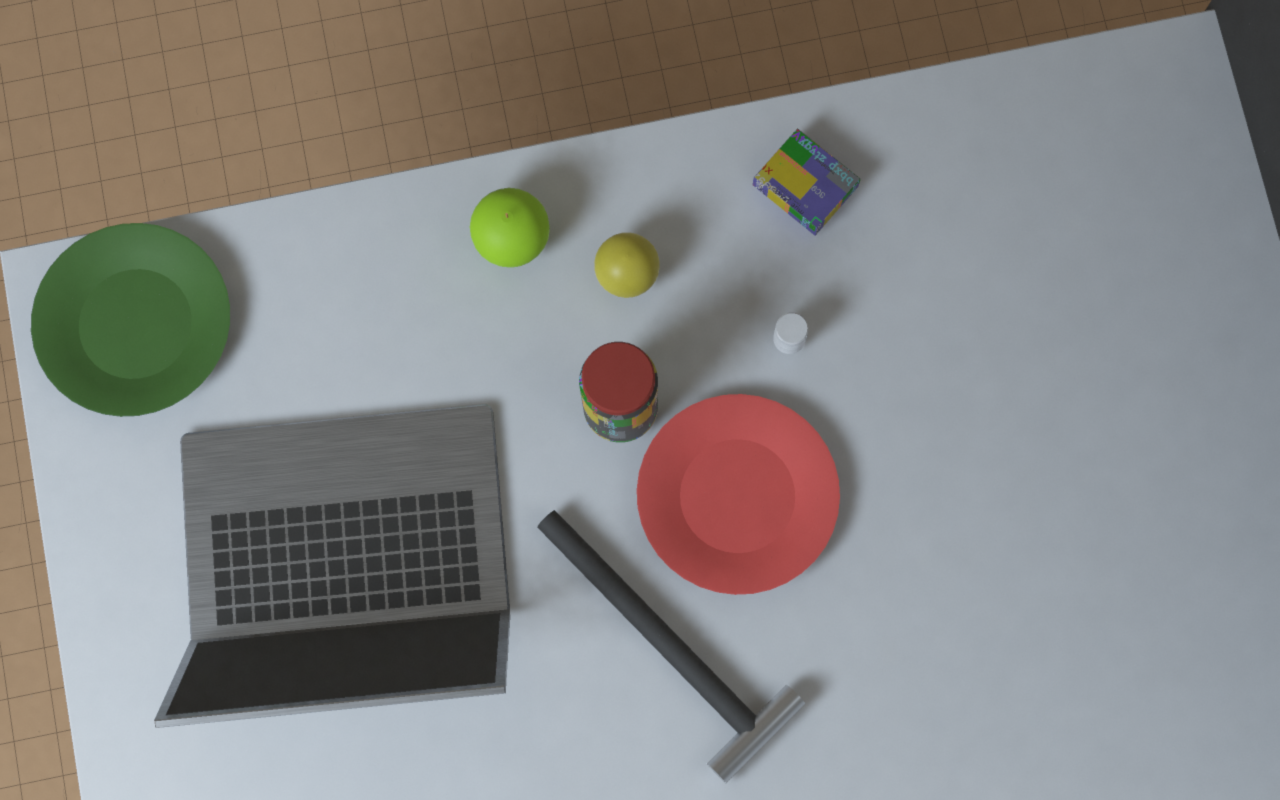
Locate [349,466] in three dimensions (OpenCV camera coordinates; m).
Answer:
(-0.293, 0.067, 2.133)

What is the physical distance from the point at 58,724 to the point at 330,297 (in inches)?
36.15

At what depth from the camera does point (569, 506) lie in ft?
7.00

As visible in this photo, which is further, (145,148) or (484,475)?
(145,148)

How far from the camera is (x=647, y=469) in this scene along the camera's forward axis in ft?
6.97

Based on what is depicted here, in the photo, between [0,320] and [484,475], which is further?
[0,320]

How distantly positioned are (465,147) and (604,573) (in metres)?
1.02

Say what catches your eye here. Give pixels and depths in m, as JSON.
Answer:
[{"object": "jar", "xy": [619, 391], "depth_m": 2.015}, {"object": "box", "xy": [806, 181], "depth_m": 2.176}]

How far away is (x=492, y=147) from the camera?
2.94 meters

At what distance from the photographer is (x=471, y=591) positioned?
2104mm

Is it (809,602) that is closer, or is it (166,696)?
(166,696)

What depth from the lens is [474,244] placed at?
7.046ft

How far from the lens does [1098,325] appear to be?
2.17 meters

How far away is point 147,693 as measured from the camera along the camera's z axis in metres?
2.10

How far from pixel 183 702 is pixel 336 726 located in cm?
19.5

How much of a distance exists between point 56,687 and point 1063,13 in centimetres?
166.2

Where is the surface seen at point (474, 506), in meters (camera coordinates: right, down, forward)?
(-0.166, 0.107, 2.123)

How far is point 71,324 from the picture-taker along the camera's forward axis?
7.124 feet
